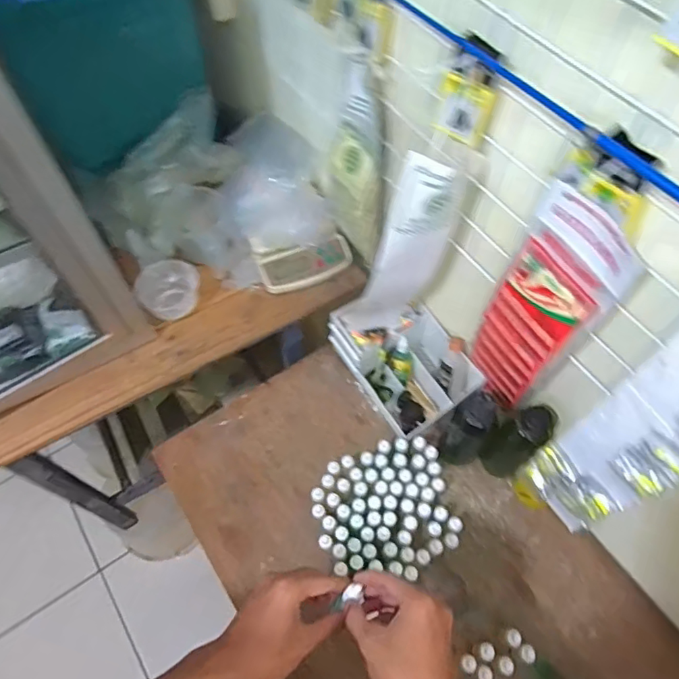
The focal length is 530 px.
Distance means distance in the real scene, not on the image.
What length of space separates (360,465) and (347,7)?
60.7 cm

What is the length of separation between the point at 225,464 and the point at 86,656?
3.054 ft

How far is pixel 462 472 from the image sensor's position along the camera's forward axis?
840 mm

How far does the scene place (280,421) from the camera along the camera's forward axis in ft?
2.85

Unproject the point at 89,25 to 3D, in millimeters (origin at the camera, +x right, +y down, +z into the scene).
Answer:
(-359, -450, 758)

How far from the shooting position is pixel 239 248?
3.086ft

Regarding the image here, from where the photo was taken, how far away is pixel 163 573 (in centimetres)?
142.6

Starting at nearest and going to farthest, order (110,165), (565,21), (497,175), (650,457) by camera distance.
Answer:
(565,21), (650,457), (497,175), (110,165)

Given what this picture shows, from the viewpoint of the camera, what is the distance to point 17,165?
0.55 metres

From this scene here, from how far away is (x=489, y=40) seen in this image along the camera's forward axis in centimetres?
49.3

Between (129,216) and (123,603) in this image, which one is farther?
(123,603)

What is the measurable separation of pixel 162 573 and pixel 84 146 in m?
1.10

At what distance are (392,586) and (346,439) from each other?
0.35m

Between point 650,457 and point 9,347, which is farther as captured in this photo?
point 9,347

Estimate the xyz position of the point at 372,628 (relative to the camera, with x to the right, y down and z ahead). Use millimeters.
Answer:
(30, 269, 490)

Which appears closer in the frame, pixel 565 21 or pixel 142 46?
pixel 565 21

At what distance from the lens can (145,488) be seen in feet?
3.81

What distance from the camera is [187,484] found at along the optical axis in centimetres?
82.2

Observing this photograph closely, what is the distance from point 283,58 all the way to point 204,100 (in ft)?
0.50

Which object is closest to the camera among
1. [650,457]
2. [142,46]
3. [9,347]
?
[650,457]

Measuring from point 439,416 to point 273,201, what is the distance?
18.20 inches

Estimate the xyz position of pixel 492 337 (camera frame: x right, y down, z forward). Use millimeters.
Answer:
(204, -3, 705)

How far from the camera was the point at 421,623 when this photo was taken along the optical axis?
465 millimetres
